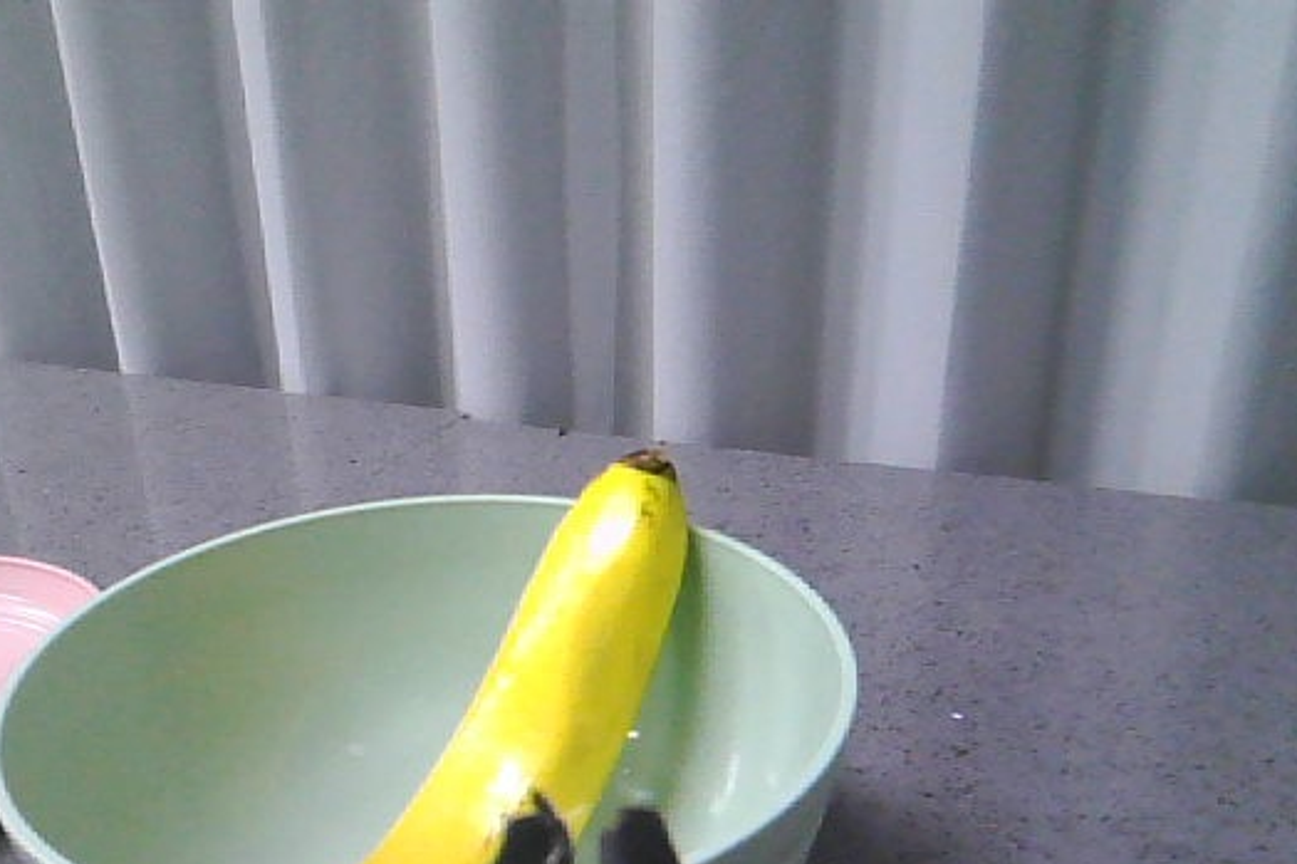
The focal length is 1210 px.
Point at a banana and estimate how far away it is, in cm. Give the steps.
Pixel: (548, 719)
Opposite edges: (478, 689), (607, 777)
Apparent size = √((607 − 478)² + (777 − 689)²) = 156 px
Physical size ≈ 4.1 cm
Depth = focal length × physical size / apparent size = 1210 × 4.1 / 156 = 31.8 cm
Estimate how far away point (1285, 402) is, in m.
0.586
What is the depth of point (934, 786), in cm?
39.3
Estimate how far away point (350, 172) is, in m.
0.742
